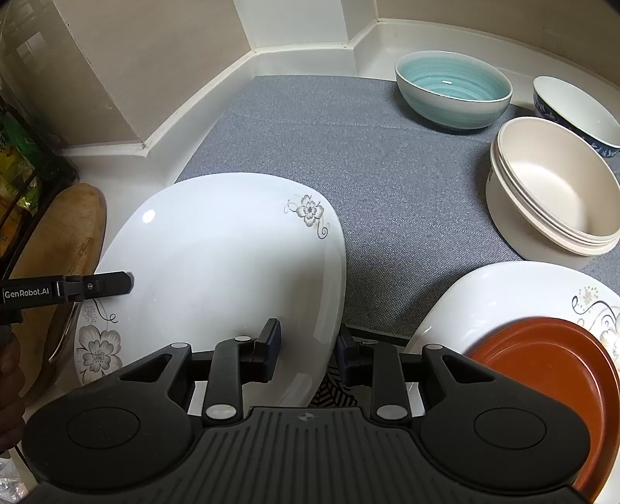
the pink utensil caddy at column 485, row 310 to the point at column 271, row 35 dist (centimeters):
no pink utensil caddy in this image
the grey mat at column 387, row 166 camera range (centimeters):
22.9
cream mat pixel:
cream mat not found
